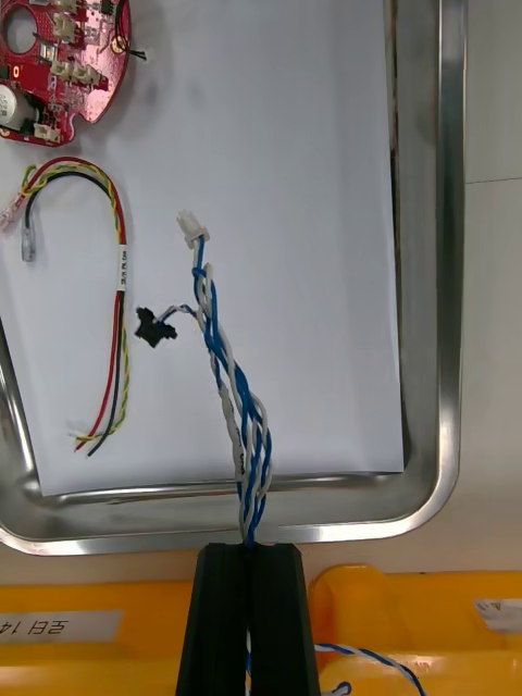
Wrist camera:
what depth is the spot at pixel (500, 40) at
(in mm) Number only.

190

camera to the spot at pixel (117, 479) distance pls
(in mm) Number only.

254

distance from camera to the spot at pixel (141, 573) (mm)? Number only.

275

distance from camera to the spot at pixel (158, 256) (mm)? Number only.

220

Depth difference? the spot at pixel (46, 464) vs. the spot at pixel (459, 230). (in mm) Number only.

70

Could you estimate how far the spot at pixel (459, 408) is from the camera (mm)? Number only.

202

